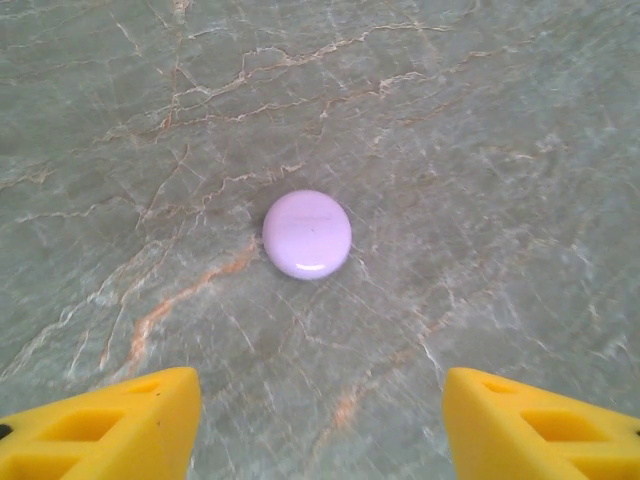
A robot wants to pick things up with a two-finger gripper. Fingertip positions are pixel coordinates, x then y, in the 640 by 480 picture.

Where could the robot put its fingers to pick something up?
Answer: [[261, 191], [345, 285]]

